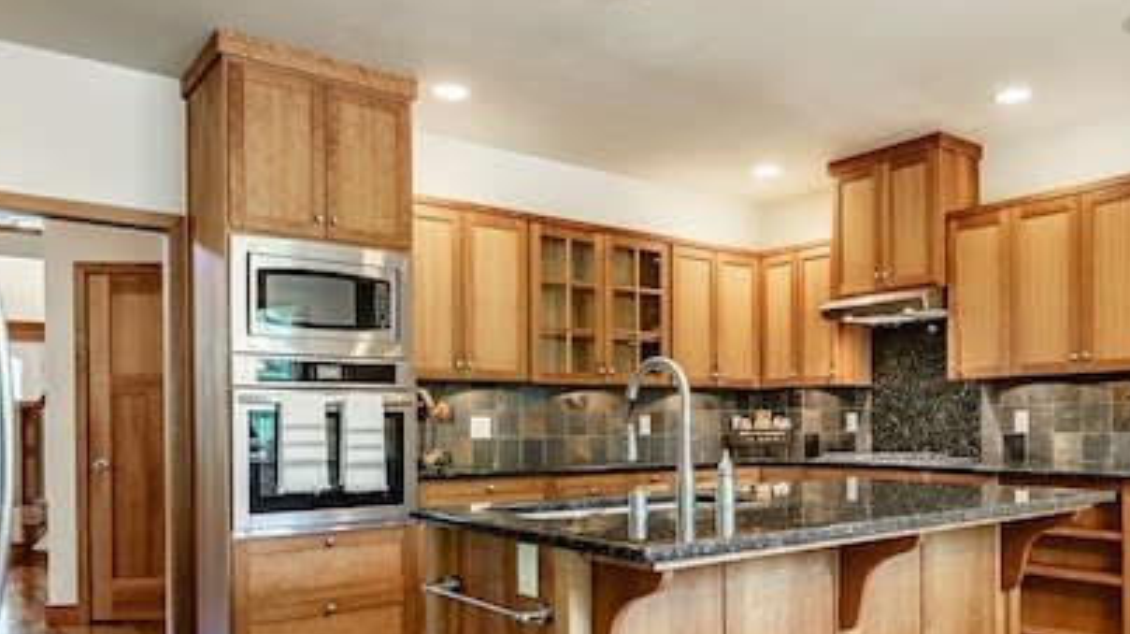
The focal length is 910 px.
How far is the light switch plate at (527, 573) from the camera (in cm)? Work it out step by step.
Opposite edges: (527, 543), (527, 598)
True size ≈ 12.3 cm
Size in the image = 598 − 543 = 55 px
Depth = focal length × true size ÷ size in the image = 910 × 12.3 ÷ 55 = 203.5 cm
